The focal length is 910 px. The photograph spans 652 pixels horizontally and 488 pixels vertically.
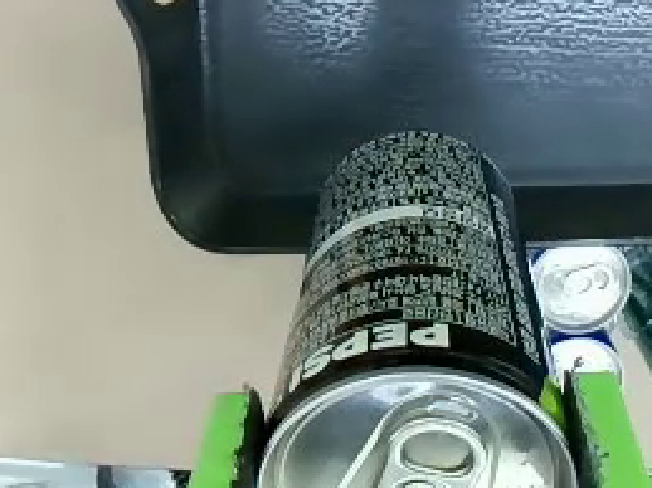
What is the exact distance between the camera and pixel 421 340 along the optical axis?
135 millimetres

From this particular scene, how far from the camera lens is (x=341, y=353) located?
0.450 feet

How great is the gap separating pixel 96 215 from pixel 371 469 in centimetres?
49.2

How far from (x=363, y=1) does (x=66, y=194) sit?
0.999 ft

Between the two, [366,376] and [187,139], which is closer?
[366,376]

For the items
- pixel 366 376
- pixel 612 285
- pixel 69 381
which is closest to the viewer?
pixel 366 376

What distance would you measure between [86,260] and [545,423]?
0.52 m

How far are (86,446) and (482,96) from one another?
1.430 ft

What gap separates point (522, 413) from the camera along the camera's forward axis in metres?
0.13

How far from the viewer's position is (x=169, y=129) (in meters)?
0.37

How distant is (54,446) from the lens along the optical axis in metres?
0.67

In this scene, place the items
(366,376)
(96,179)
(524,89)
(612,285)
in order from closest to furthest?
(366,376)
(524,89)
(612,285)
(96,179)

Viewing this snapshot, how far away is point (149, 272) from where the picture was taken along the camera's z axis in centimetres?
60.8

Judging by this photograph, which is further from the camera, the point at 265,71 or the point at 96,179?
the point at 96,179

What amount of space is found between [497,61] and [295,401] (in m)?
0.27

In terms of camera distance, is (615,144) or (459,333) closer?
(459,333)

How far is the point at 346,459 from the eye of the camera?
0.439 feet

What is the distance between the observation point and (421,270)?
156mm

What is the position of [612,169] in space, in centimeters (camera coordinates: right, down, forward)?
(12.4, -3.1, 37.9)

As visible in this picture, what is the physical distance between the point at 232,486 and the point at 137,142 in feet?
1.56

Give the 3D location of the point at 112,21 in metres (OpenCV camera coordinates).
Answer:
(-0.135, -0.139, 0.550)

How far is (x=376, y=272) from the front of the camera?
15.7 centimetres

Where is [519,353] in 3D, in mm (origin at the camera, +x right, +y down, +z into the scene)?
(30, 17, 139)
